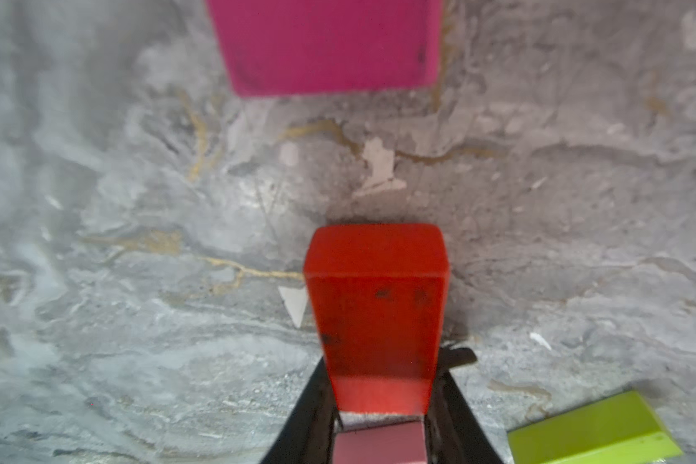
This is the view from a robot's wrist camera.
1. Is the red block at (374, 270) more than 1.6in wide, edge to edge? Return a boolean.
false
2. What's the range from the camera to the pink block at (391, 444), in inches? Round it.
5in
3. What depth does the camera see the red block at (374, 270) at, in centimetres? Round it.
5cm
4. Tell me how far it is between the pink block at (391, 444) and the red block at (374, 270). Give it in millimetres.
115mm
